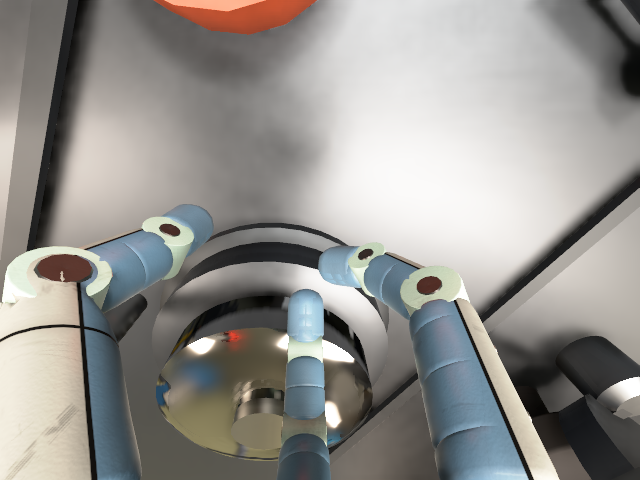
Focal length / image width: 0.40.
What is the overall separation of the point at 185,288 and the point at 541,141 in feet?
0.935

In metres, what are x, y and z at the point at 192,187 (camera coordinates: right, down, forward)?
(-0.098, -0.040, 0.209)

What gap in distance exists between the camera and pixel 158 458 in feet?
1.264

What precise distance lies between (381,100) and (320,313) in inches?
5.83

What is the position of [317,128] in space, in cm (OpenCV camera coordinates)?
(-0.2, -7.9, 19.3)

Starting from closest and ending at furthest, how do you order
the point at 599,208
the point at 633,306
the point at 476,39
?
the point at 476,39 → the point at 599,208 → the point at 633,306

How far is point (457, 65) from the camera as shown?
0.178 metres

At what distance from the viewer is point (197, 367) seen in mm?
170

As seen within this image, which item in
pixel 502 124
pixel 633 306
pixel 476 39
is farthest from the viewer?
pixel 633 306

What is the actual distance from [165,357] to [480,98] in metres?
0.310

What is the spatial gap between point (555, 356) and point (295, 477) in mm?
367

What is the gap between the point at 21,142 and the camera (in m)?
0.179

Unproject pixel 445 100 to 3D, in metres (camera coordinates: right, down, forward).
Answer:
(0.087, -0.097, 0.188)

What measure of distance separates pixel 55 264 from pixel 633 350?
1.681ft

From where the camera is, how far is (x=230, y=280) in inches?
7.55

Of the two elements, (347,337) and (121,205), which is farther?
(121,205)

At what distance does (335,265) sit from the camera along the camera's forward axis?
117 millimetres

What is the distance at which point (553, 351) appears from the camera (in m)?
0.313

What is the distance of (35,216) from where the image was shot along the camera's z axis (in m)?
0.205

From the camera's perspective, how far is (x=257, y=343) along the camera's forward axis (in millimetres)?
164

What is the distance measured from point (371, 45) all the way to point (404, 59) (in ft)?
0.077

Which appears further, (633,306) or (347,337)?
(633,306)

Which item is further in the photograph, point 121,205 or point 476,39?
point 121,205
